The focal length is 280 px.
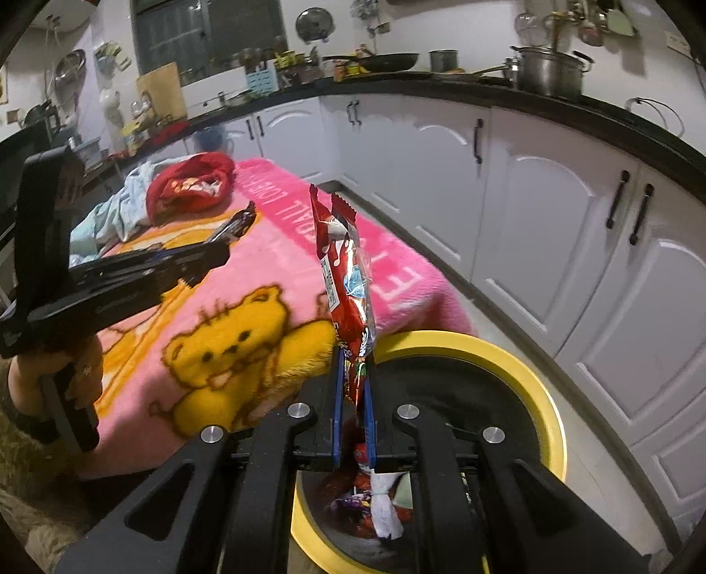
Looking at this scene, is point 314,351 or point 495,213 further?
point 495,213

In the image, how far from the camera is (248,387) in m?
0.220

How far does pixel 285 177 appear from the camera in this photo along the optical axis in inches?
23.25

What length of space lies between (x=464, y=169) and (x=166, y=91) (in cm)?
198.7

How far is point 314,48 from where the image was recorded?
4.971 ft

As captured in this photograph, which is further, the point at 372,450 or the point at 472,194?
the point at 472,194

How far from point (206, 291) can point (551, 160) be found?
0.681 m

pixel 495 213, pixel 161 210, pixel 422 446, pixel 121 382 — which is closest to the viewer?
pixel 422 446

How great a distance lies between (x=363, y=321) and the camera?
0.355 ft

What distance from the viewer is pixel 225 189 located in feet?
1.646

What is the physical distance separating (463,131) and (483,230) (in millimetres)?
298

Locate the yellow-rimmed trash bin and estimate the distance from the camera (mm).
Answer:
(510, 360), 250 mm

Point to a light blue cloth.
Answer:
(114,212)

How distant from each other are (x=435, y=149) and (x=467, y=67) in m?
0.659

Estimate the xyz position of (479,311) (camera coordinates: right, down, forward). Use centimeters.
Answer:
(44.9, 8.9, 91.9)

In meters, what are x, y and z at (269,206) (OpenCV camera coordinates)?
(-0.152, -0.147, 0.478)

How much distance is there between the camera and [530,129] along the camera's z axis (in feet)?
1.464

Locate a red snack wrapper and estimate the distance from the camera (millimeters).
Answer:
[348, 271], 118 millimeters

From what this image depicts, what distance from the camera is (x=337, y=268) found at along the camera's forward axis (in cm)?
12.1

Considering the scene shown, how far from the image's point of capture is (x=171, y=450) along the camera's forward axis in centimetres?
18.0
